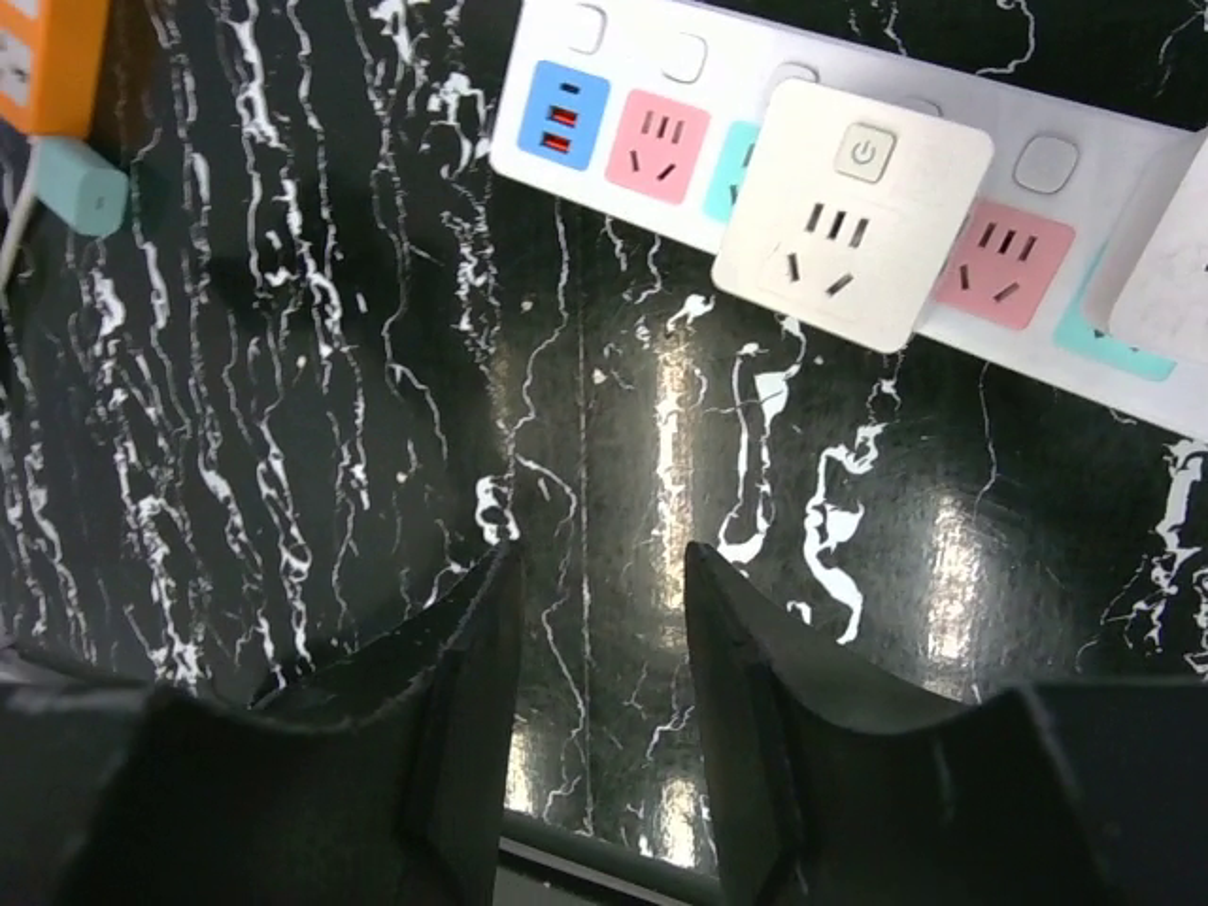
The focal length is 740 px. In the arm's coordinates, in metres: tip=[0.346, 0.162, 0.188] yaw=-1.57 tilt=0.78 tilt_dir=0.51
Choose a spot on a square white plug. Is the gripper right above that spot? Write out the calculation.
Square white plug: pixel (857, 193)
Going straight down, the gripper lands at: (795, 426)
Offset right in the image ≈ 0.033 m
Offset up in the image ≈ 0.078 m
Image right, in the arm's axes = (cos(yaw), sin(yaw)) = (cos(-1.57), sin(-1.57)) = (0.001, -1.000)
Image up, in the arm's axes = (-sin(yaw), cos(yaw)) = (1.000, 0.001)
Move = offset right × image right + offset up × image up = 0.033 × (0.001, -1.000) + 0.078 × (1.000, 0.001) = (0.078, -0.033) m
Goal = tip + move = (0.346, 0.162) + (0.078, -0.033) = (0.424, 0.129) m
Length of the move = √(0.078² + (-0.033)²) = 0.085 m
Lined up (within 0.02 m)? 0.085 ≥ 0.02, so no
